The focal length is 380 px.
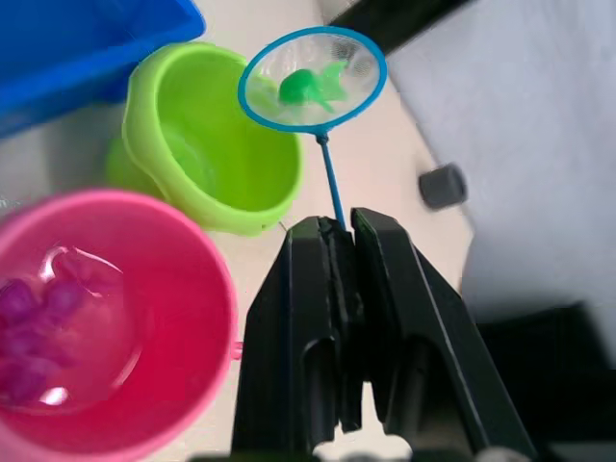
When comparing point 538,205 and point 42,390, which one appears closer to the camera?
point 42,390

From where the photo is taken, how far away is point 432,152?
2.168 feet

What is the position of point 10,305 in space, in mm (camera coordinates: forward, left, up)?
(172, 138, -36)

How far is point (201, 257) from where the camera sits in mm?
191

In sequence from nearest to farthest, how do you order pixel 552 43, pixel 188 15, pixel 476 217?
pixel 188 15, pixel 552 43, pixel 476 217

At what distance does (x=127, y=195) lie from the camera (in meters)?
0.169

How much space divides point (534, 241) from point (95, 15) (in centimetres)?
75.1

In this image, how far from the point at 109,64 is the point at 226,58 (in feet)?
0.212

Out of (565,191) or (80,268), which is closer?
(80,268)

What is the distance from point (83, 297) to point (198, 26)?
17.3 cm

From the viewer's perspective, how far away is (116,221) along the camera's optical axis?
18.0 cm

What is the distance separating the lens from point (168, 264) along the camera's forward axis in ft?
0.659

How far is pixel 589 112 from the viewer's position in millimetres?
536

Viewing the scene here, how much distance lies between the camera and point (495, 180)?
654mm

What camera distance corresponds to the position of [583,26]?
475 mm

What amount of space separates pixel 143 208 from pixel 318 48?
0.117m

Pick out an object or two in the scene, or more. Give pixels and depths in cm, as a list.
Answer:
- green fish (310, 86): 18.8 cm

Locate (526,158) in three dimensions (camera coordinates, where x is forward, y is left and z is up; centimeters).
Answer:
(61.4, -35.7, 11.5)
